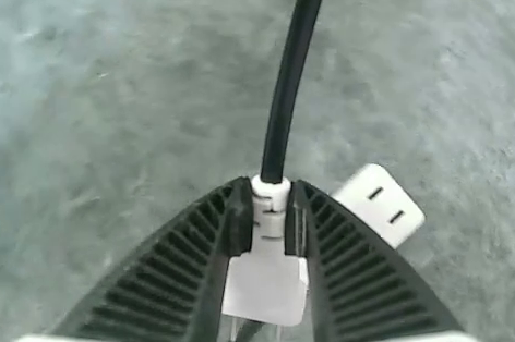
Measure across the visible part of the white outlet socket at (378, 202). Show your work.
Real size ≈ 3.2 cm
Endpoints: (352, 176), (411, 235)
Apparent size = √((411 − 352)² + (235 − 176)²) = 83 px
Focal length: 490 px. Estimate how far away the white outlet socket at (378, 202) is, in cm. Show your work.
Depth = focal length × real size ÷ apparent size = 490 × 3.2 ÷ 83 = 18.9 cm
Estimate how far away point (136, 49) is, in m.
0.215
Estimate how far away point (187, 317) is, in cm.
8.5
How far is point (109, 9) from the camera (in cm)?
21.8
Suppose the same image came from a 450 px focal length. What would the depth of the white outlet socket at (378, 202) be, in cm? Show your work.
Depth = focal length × real size ÷ apparent size = 450 × 3.2 ÷ 83 = 17.3 cm
